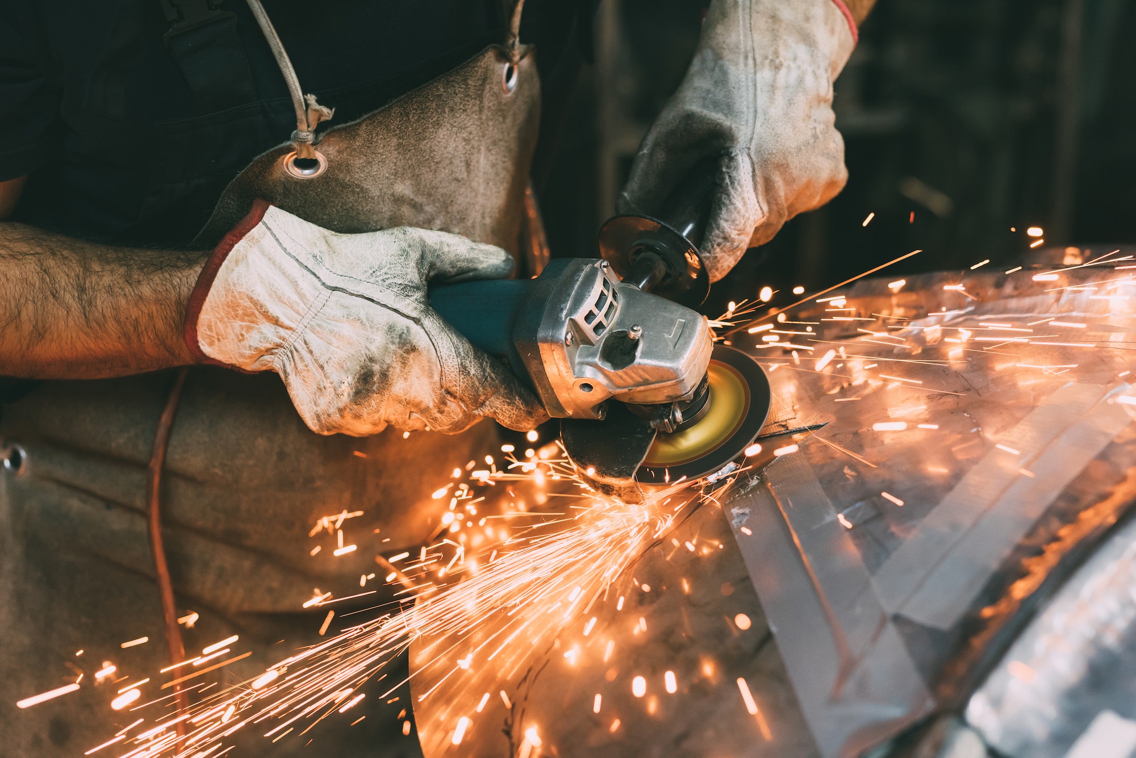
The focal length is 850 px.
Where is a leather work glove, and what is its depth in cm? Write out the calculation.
Position in the image: (353, 323)
Edges: (203, 272), (541, 405)
Span in pixels = sqrt((541 - 203)^2 + (405 - 272)^2) = 363 px
True span: about 21.5 cm
Distance = focal length * true span / span in pixels = 850 * 21.5 / 363 = 50.3 cm
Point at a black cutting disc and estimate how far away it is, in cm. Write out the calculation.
Position in the image: (717, 424)
Edges: (662, 484), (760, 367)
Span in pixels = sqrt((760 - 662)^2 + (484 - 367)^2) = 153 px
True span: about 9.1 cm
Distance = focal length * true span / span in pixels = 850 * 9.1 / 153 = 50.6 cm
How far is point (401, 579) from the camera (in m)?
0.60
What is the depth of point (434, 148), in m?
0.56
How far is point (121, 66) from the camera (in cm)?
47.6
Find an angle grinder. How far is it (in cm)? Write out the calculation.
Position in the image: (623, 350)
Edges: (545, 268), (733, 459)
Span in pixels = sqrt((733 - 545)^2 + (459 - 268)^2) = 268 px
True span: about 15.6 cm
Distance = focal length * true span / span in pixels = 850 * 15.6 / 268 = 49.5 cm
